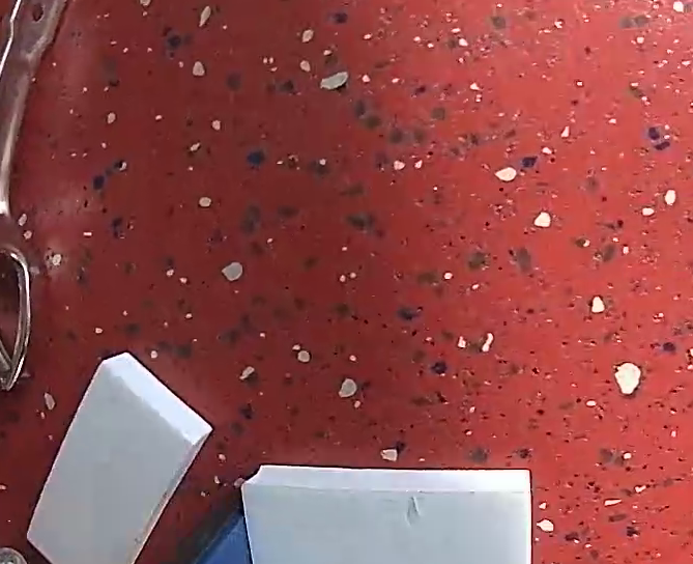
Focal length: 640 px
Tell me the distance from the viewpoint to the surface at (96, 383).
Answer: 12.3 cm
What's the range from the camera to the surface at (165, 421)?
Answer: 12.0 cm
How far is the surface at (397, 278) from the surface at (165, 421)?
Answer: 5.3 cm
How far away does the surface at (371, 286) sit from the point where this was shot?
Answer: 11.3 cm
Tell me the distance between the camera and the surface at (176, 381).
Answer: 12.4 cm
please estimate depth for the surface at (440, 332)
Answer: 11.0 cm
